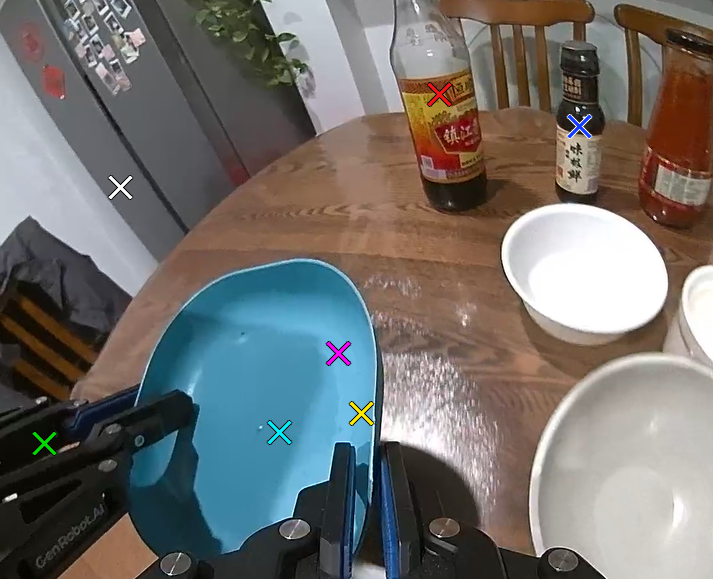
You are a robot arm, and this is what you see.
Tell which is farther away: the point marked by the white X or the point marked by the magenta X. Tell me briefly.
Looks like the point marked by the white X.
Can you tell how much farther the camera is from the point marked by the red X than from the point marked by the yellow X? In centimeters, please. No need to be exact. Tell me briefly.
Looks like 13cm.
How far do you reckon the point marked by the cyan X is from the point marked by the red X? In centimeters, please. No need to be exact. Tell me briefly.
Around 26cm, point to point.
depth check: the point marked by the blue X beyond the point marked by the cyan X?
yes
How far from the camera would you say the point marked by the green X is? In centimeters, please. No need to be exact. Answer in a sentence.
I'd say 12cm.
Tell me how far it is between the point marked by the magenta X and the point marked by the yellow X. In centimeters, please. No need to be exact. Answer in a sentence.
That's roughly 3cm.
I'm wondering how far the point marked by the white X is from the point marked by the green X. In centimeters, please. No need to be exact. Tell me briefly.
Around 160cm, point to point.
